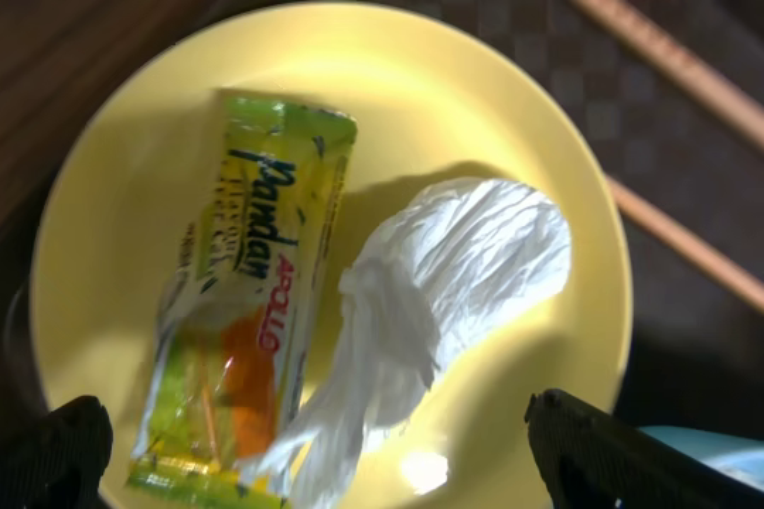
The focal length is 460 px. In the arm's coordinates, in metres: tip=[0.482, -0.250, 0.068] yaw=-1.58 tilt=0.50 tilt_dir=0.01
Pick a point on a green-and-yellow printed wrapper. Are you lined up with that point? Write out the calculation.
Green-and-yellow printed wrapper: pixel (244, 291)
Going straight down, the gripper lands at: (312, 381)
Error right in the picture ≈ -0.021 m
Error up in the picture ≈ 0.025 m
Picture right, in the arm's axes = (cos(yaw), sin(yaw)) = (cos(-1.58), sin(-1.58)) = (-0.009, -1.000)
Picture up, in the arm's axes = (-sin(yaw), cos(yaw)) = (1.000, -0.009)
Move = error right * picture right + error up * picture up = -0.021 * (-0.009, -1.000) + 0.025 * (1.000, -0.009) = (0.025, 0.021) m
Target = tip + move = (0.482, -0.250) + (0.025, 0.021) = (0.507, -0.229) m
Length of the move = sqrt(0.025^2 + 0.021^2) = 0.033 m
Lined up (within 0.02 m)? 0.033 >= 0.02, so no
